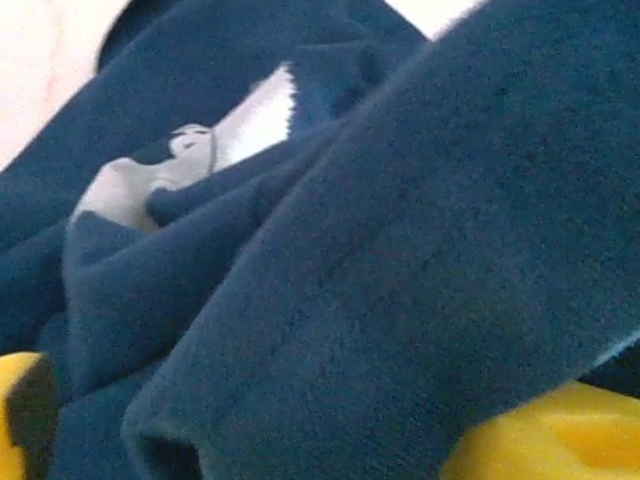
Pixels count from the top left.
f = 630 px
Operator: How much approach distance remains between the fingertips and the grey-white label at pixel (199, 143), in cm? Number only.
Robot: 17
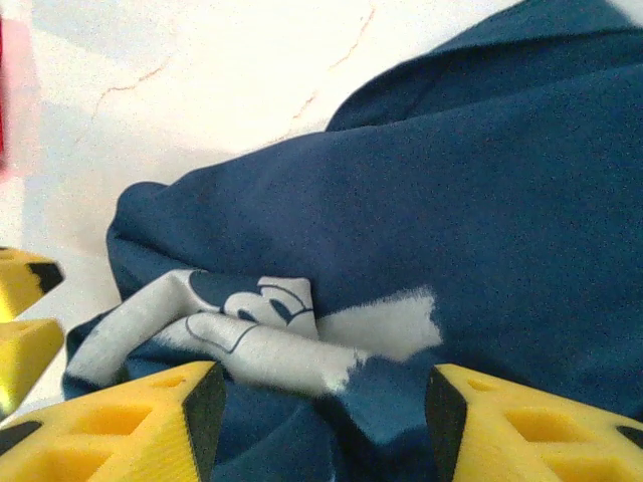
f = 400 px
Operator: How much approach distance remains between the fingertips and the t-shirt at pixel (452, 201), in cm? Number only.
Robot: 5
